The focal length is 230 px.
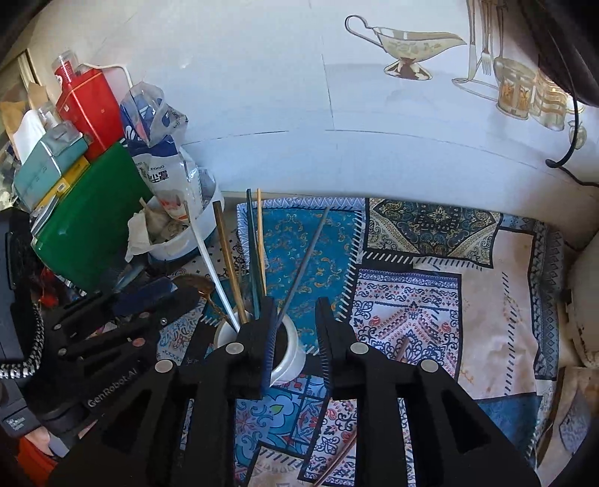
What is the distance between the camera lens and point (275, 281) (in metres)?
0.368

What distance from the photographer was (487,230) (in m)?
0.287

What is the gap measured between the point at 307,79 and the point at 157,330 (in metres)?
0.300

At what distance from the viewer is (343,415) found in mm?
230

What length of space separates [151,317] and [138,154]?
0.288 meters

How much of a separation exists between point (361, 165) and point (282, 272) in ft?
0.687

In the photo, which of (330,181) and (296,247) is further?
(296,247)

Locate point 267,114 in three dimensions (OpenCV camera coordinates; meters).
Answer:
(-0.036, -0.192, 0.292)

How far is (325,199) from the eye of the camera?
1.202ft

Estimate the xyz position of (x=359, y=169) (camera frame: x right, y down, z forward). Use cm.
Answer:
(10.0, -11.7, 32.4)

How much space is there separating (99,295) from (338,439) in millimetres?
304

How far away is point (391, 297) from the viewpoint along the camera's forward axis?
0.308m

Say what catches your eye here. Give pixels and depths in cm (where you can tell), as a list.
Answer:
- grey chopstick (303, 262)
- brown chopstick (339, 459)
- cup (290, 356): 20.7 cm

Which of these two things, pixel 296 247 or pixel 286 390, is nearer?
pixel 286 390

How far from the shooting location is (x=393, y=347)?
0.880 ft

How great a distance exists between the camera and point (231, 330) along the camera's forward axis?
0.808 feet

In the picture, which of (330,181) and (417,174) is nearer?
(417,174)

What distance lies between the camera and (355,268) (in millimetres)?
351
